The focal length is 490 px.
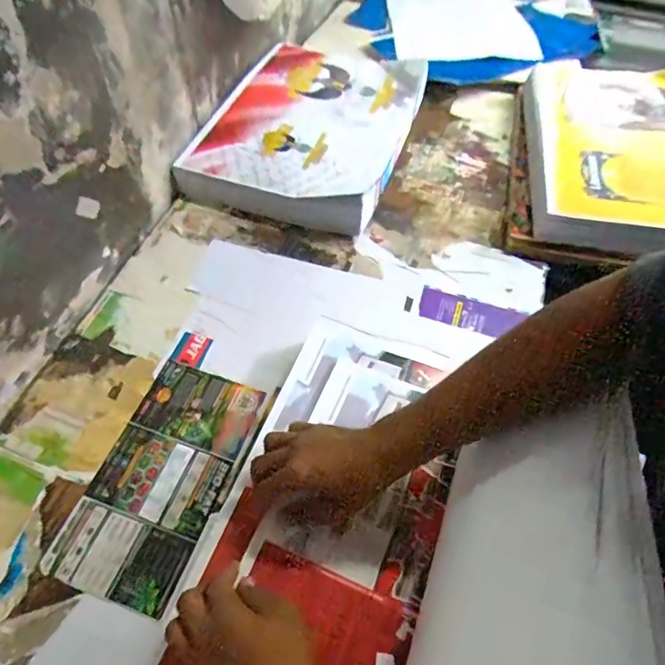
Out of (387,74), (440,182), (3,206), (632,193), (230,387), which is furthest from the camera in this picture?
(387,74)

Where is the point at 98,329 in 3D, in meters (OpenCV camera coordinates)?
(-0.322, -0.003, 0.672)

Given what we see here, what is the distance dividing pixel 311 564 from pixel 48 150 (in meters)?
0.54

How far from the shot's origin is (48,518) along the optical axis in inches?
21.20

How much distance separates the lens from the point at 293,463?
0.48 meters

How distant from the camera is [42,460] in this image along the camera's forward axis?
57.2 centimetres

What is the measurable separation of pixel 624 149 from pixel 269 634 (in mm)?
955

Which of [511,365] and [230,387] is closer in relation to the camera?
[511,365]

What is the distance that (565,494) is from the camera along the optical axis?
0.39 m

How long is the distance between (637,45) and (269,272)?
1.53 meters

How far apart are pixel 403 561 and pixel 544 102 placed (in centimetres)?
107.0

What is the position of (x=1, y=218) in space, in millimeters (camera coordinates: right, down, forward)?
(-359, -124, 528)

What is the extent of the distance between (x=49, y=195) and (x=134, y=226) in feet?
0.54

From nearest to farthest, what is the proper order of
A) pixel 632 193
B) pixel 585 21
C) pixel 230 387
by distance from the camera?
pixel 230 387 < pixel 632 193 < pixel 585 21

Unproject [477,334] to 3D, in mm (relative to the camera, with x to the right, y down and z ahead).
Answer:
(204, 3, 689)

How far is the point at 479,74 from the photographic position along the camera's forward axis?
1.06 m

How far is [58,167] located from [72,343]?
227 millimetres

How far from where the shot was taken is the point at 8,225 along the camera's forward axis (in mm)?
539

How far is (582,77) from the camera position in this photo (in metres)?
0.94

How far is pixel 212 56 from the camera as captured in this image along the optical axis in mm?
812

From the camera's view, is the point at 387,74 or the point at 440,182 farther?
the point at 387,74

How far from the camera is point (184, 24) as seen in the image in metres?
0.72

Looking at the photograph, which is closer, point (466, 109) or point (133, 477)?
point (133, 477)
